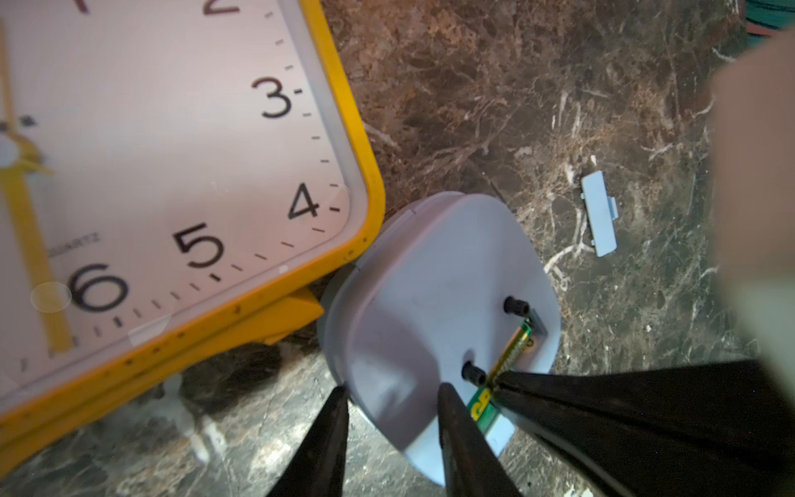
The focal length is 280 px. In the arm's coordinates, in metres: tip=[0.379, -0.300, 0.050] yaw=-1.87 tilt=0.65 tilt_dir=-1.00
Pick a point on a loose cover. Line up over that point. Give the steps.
Loose cover: pixel (598, 218)
Going straight down, the gripper lands at: (390, 398)
Gap right in the image ≈ 0.180 m
Gap up in the image ≈ 0.067 m
Image right, in the arm's axes = (cos(yaw), sin(yaw)) = (cos(-1.87), sin(-1.87)) = (-0.295, -0.956)
Image up, in the arm's axes = (-sin(yaw), cos(yaw)) = (0.956, -0.295)
Move = gap right × image right + gap up × image up = 0.180 × (-0.295, -0.956) + 0.067 × (0.956, -0.295) = (0.011, -0.192) m
New position = tip + move = (0.379, -0.300) + (0.011, -0.192) = (0.390, -0.492) m
Length of the move = √(0.011² + (-0.192)²) = 0.192 m
Already lined up (within 0.02 m)? 0.192 ≥ 0.02, so no
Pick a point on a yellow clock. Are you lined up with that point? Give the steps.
Yellow clock: pixel (172, 150)
Going straight down, the gripper lands at: (390, 398)
Gap right in the image ≈ -0.061 m
Gap up in the image ≈ 0.072 m
Image right, in the arm's axes = (cos(yaw), sin(yaw)) = (cos(-1.87), sin(-1.87)) = (-0.295, -0.956)
Image up, in the arm's axes = (-sin(yaw), cos(yaw)) = (0.956, -0.295)
Move = gap right × image right + gap up × image up = -0.061 × (-0.295, -0.956) + 0.072 × (0.956, -0.295) = (0.087, 0.037) m
New position = tip + move = (0.379, -0.300) + (0.087, 0.037) = (0.466, -0.263) m
Length of the move = √(0.087² + 0.037²) = 0.095 m
Lined up (within 0.02 m)? 0.095 ≥ 0.02, so no
